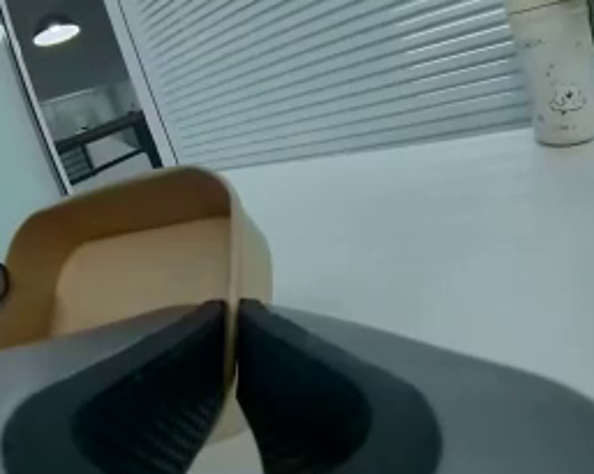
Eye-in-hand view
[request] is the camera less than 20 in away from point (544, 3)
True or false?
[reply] true
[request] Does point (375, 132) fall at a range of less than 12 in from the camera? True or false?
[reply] false
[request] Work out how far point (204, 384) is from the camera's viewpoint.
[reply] Roughly 4.2 in from the viewpoint.
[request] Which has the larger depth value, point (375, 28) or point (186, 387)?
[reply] Point (375, 28) is further away.
